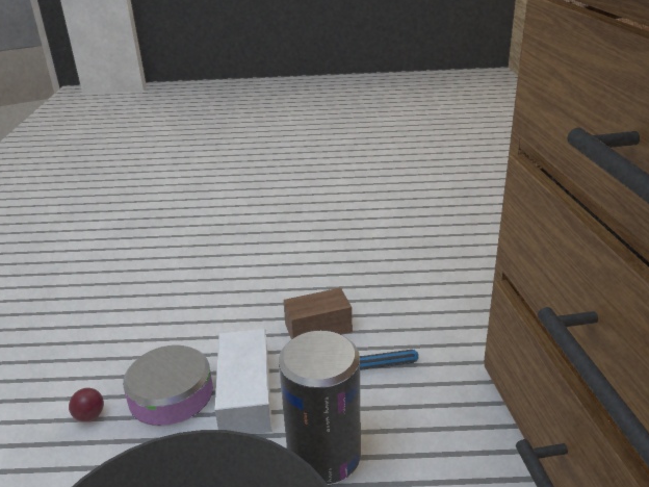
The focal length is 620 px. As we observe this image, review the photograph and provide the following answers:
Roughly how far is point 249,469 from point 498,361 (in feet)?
0.82

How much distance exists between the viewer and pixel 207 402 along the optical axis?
2.049 feet

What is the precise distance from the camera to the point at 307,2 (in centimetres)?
149.5

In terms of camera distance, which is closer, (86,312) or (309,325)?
(309,325)

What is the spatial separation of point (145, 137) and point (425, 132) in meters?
0.57

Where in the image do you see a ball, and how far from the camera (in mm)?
(85, 405), 598 mm

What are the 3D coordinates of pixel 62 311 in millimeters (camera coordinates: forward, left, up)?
(770, 323, -84)

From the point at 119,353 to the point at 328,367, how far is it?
313mm

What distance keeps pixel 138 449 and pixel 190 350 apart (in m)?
0.14

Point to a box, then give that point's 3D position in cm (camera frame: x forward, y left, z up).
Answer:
(243, 382), at (60.1, 7.7, -13.3)

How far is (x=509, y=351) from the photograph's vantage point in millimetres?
565

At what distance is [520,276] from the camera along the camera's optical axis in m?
0.52

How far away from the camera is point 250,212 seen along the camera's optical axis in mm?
969

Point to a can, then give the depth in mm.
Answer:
(322,402), 489 mm

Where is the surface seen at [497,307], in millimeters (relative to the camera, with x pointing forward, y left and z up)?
(579, -161, -59)

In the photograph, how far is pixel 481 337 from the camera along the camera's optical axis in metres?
0.70

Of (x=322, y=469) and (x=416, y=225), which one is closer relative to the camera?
(x=322, y=469)

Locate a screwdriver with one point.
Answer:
[388, 359]

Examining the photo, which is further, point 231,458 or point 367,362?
point 367,362

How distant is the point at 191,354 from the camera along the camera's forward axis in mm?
642

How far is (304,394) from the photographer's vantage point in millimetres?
488
